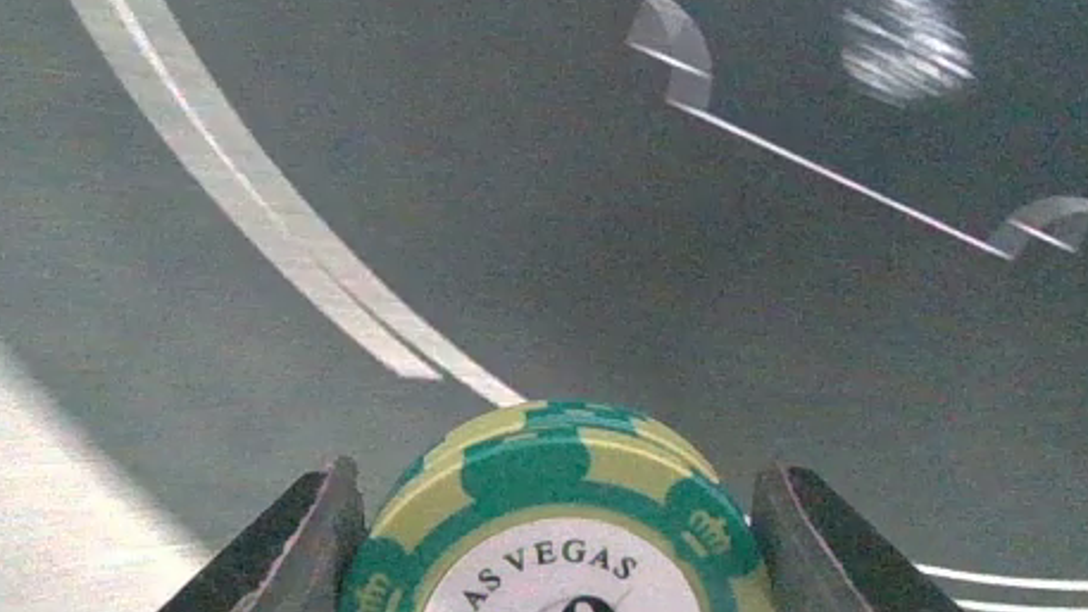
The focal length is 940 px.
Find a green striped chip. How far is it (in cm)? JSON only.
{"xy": [555, 598], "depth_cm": 7.7}
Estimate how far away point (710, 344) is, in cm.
15.1
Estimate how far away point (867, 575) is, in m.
0.066
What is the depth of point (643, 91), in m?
0.147
